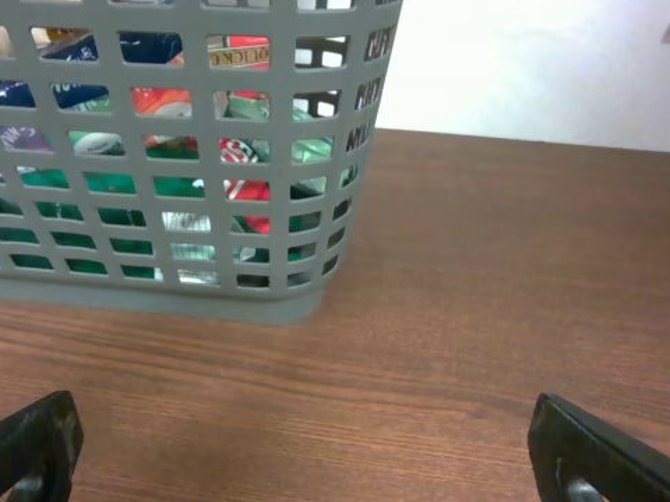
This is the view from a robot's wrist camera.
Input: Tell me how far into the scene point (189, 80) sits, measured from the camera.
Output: 18.4 cm
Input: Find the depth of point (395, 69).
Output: 56.0 cm
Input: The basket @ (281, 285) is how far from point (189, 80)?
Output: 13.4 cm
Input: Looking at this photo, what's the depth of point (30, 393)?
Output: 26.0 cm
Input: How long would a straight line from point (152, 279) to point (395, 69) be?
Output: 41.5 cm
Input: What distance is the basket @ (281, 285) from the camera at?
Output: 27.7 cm
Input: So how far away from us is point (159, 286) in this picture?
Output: 28.5 cm
